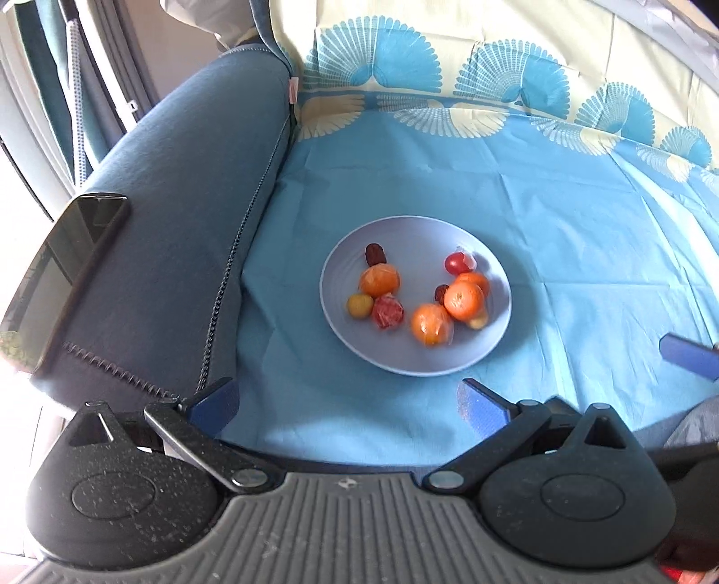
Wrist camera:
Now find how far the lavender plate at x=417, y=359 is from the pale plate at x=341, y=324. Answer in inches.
It's about 3.1 inches.

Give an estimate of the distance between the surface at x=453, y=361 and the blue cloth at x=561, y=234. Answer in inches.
About 10.7 inches.

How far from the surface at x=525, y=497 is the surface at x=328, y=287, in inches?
11.6 inches or so.

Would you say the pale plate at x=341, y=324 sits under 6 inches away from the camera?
No

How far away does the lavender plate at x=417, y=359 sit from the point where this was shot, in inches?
Approximately 11.8 inches.

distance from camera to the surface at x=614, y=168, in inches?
Its depth is about 18.9 inches.

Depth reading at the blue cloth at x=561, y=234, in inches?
15.7 inches, roughly.

